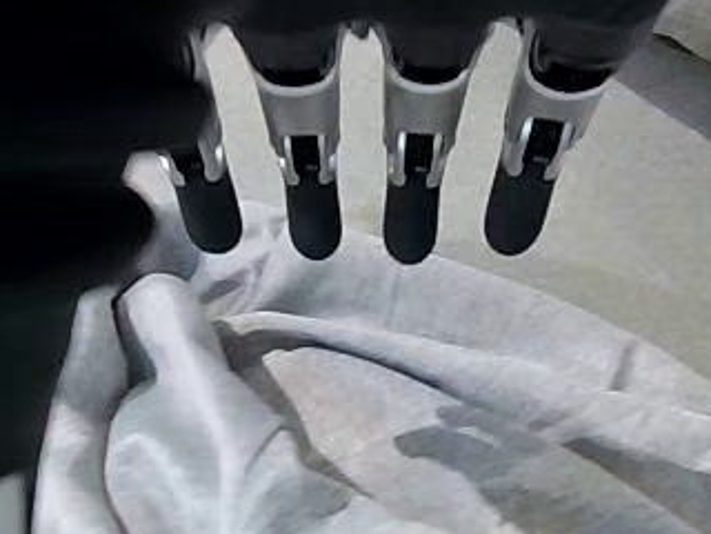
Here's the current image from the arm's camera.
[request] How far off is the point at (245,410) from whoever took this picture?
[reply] 16.7 centimetres.
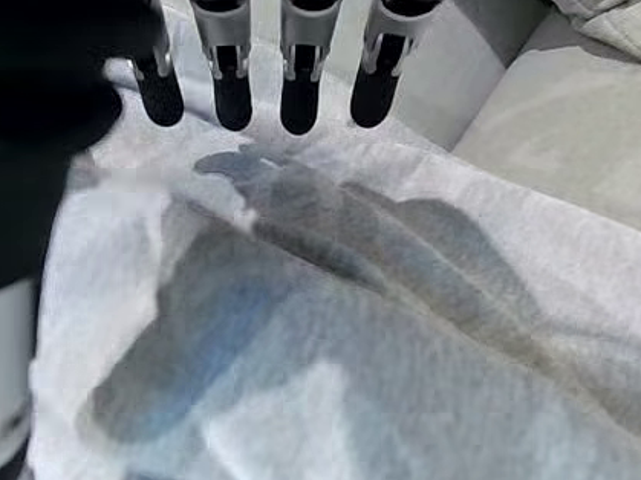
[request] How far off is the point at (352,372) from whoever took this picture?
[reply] 9.1 centimetres.
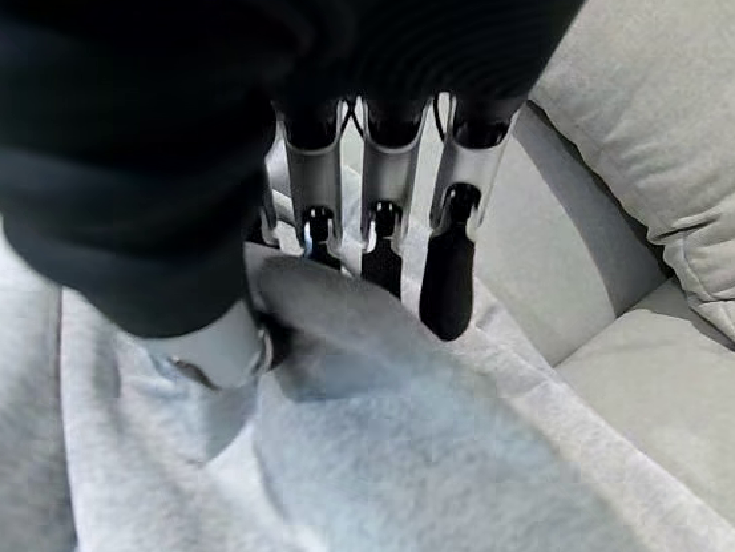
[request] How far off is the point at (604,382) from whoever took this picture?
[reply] 36.1 centimetres.
